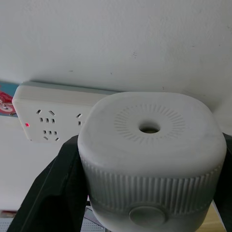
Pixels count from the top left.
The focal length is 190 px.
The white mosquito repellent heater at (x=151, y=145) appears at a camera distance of 0.06 m.
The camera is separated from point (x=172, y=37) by 0.14 m.
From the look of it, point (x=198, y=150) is 0.06 m from the camera.
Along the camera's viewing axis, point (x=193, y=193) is 0.06 m out.
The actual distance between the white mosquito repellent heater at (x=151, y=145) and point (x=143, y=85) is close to 0.13 m.
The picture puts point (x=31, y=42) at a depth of 0.15 m.
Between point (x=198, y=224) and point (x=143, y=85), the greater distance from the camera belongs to point (x=143, y=85).
